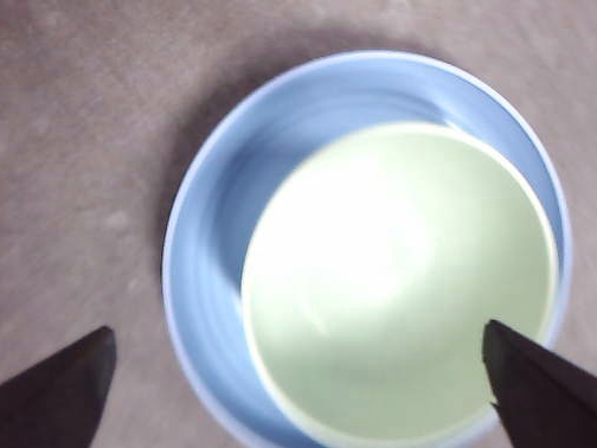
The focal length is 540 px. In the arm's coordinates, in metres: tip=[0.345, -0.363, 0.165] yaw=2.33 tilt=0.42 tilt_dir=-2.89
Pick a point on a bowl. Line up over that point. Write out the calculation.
Bowl: pixel (399, 280)
Where the gripper would land: (255, 286)
Gap right in the picture ≈ 0.081 m
Gap up in the picture ≈ -0.006 m
Picture right, in the arm's axes = (cos(yaw), sin(yaw)) = (cos(2.33), sin(2.33)) = (-0.688, 0.725)
Picture up, in the arm's axes = (-sin(yaw), cos(yaw)) = (-0.725, -0.688)
Move = gap right · picture right + gap up · picture up = 0.081 · (-0.688, 0.725) + (-0.006) · (-0.725, -0.688) = (-0.051, 0.063) m
Goal = tip + move = (0.345, -0.363) + (-0.051, 0.063) = (0.294, -0.300) m
Length of the move = √((-0.051)² + 0.063²) = 0.081 m
Lined up before moving (within 0.02 m)? 0.081 ≥ 0.02, so no
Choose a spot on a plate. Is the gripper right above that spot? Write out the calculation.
Plate: pixel (210, 268)
Where the gripper would land: (255, 286)
Gap right in the picture ≈ -0.016 m
Gap up in the picture ≈ 0.004 m
Picture right, in the arm's axes = (cos(yaw), sin(yaw)) = (cos(2.33), sin(2.33)) = (-0.688, 0.725)
Picture up, in the arm's axes = (-sin(yaw), cos(yaw)) = (-0.725, -0.688)
Move = gap right · picture right + gap up · picture up = -0.016 · (-0.688, 0.725) + 0.004 · (-0.725, -0.688) = (0.008, -0.014) m
Goal = tip + move = (0.345, -0.363) + (0.008, -0.014) = (0.353, -0.377) m
Length of the move = √(0.008² + (-0.014)²) = 0.016 m
Lined up (within 0.02 m)? 0.016 < 0.02, so yes
